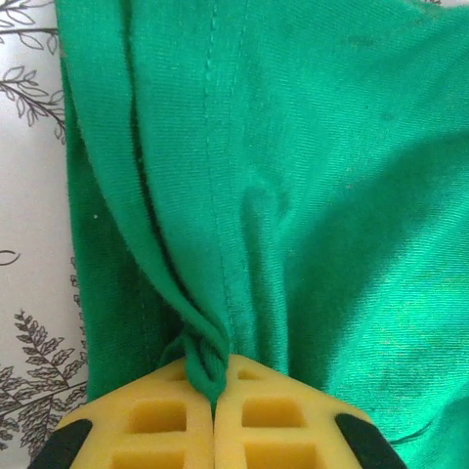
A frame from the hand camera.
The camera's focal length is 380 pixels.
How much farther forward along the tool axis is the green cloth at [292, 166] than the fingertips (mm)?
That'd be 25mm.
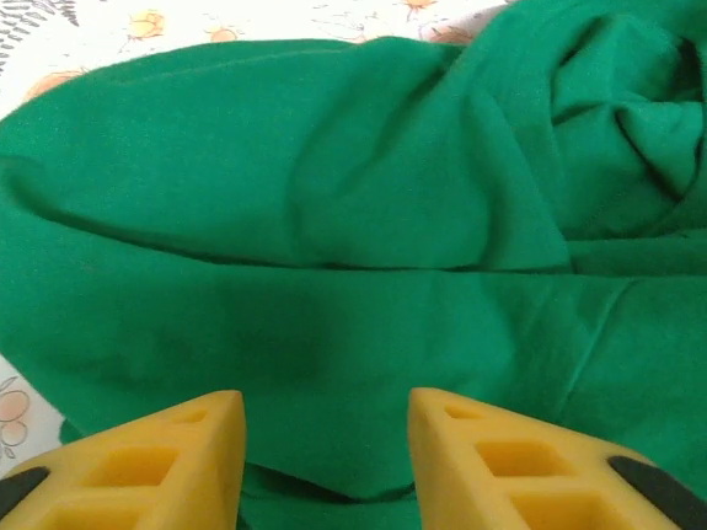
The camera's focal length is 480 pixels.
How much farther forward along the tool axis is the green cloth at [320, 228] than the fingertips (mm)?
That'd be 70mm.
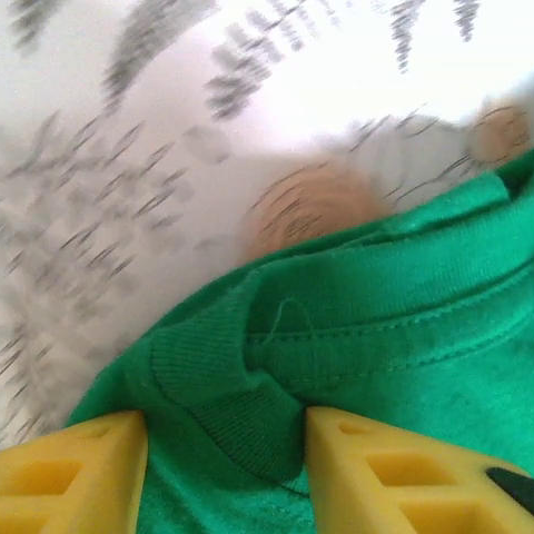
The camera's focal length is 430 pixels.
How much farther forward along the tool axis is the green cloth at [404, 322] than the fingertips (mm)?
That'd be 10mm.
